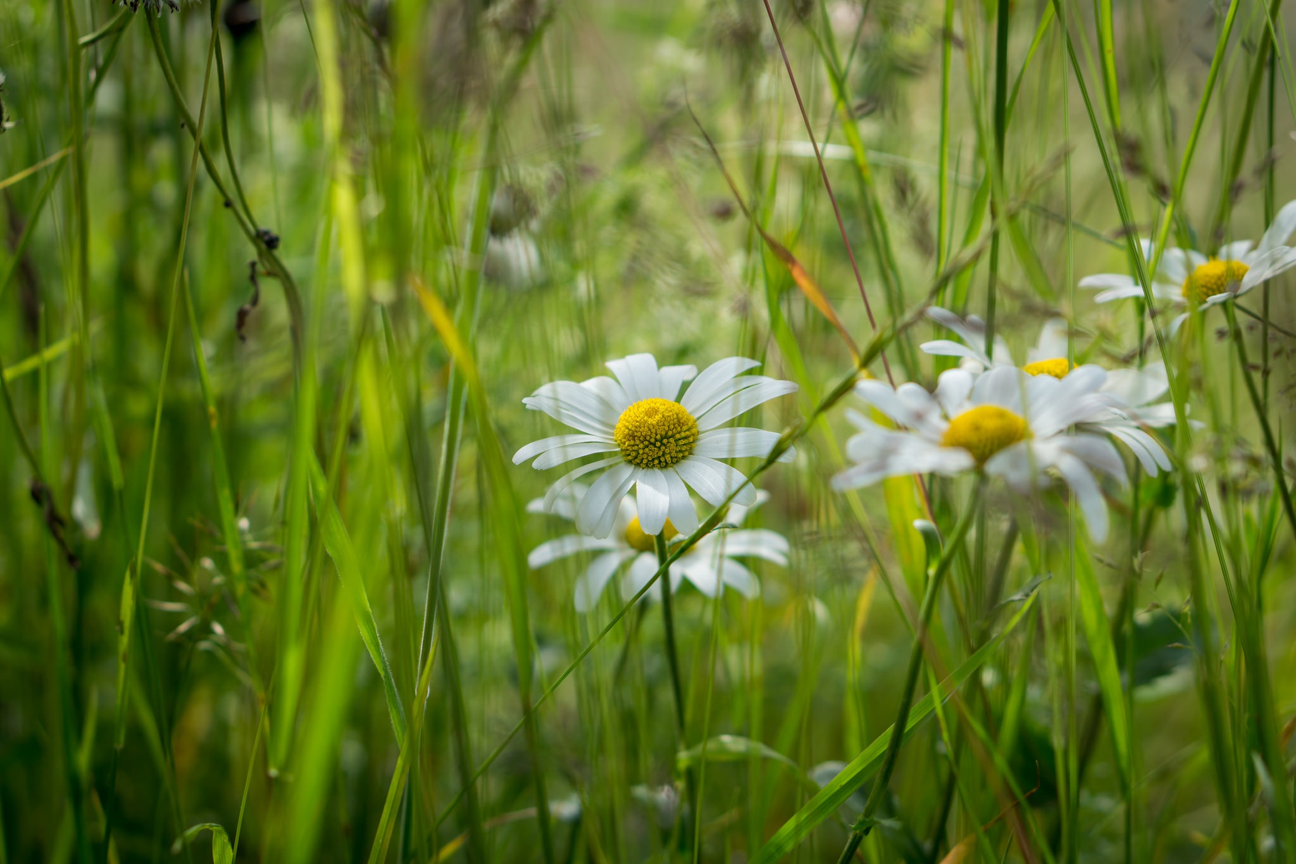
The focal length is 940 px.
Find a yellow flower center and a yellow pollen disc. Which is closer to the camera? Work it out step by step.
Yellow flower center: at (985, 432), depth ≈ 14.7 cm
Yellow pollen disc: at (656, 433), depth ≈ 18.8 cm
Compare the depths: 14.7 < 18.8
Closer to the camera: yellow flower center
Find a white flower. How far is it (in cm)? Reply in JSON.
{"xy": [990, 433], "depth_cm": 14.7}
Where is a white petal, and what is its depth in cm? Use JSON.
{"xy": [744, 400], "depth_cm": 18.2}
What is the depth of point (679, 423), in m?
0.189
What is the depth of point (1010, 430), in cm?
14.8
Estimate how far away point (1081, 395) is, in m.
0.151
